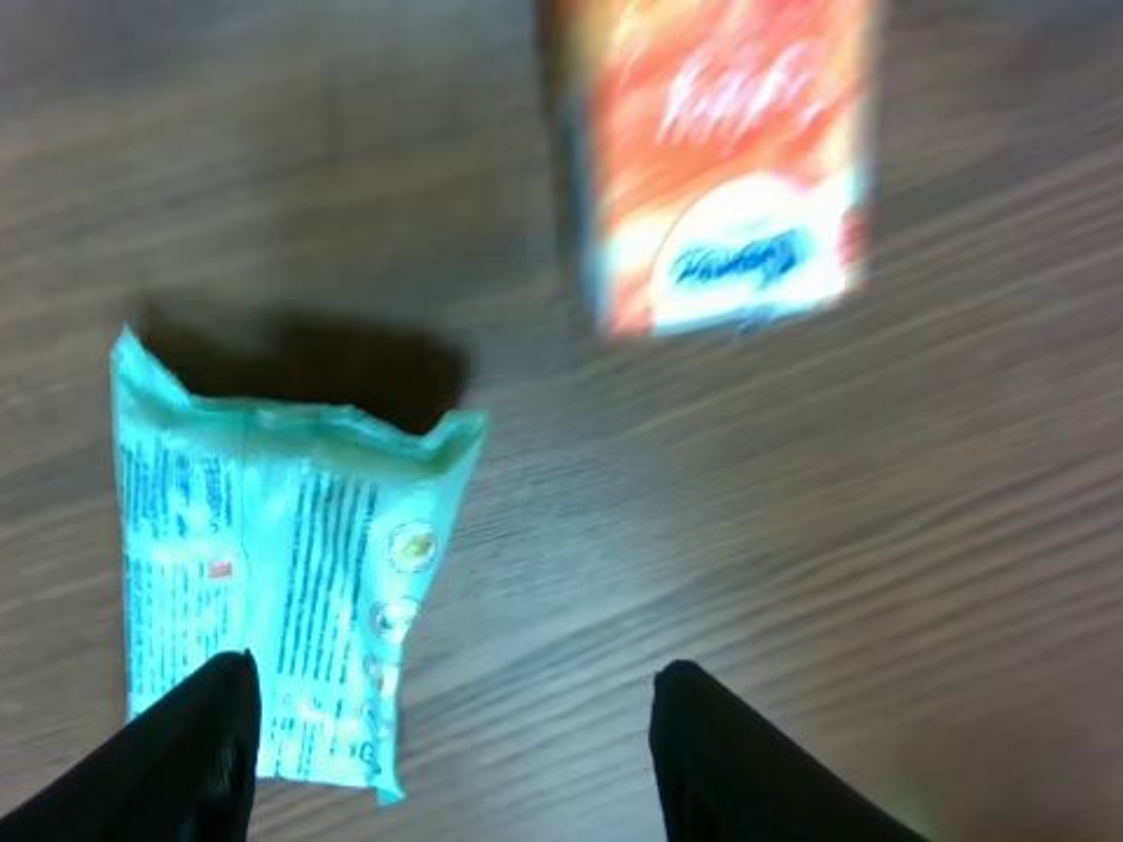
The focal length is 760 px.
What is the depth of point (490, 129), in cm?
15.8
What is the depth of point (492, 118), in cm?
15.7
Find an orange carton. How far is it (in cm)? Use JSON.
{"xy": [717, 153], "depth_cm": 13.8}
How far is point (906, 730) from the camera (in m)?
0.243
